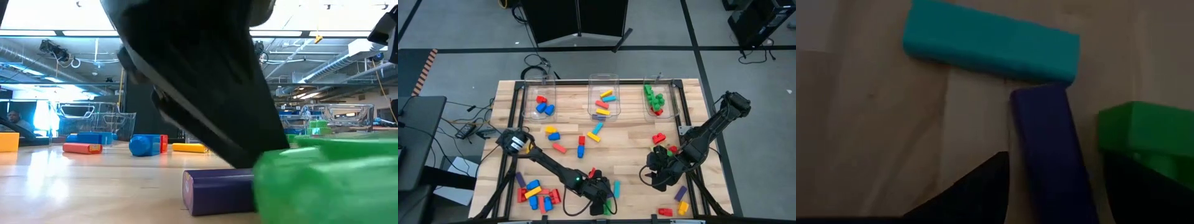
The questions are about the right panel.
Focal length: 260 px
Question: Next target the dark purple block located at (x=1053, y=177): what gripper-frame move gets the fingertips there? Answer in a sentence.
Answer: Getting the fingertips onto the dark purple block located at (x=1053, y=177) requires moving 3 mm to the left, 4 mm down and 3 mm back.

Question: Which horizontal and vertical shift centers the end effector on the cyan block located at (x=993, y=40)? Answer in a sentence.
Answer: The alignment correction needed for the cyan block located at (x=993, y=40) in the gripper's own frame is 29 mm to the left and 49 mm up.

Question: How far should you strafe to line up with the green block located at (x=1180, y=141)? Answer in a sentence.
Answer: The TCP must translate sideways to align with the green block located at (x=1180, y=141), by 47 mm to the right.

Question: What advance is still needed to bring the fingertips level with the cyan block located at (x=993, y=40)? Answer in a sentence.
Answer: Only counting the approach direction, the cyan block located at (x=993, y=40) is forward of the fingertip plane by 23 mm.

